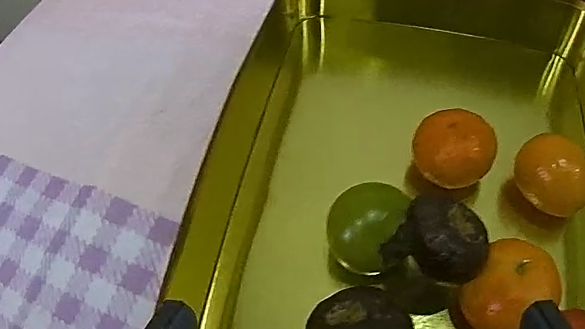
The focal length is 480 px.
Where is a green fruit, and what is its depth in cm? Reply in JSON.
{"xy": [367, 212], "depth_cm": 18.2}
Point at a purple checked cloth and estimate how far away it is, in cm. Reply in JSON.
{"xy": [2, 275], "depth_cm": 19.0}
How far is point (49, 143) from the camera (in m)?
0.234
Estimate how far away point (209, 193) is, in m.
0.177
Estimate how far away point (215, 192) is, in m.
0.183
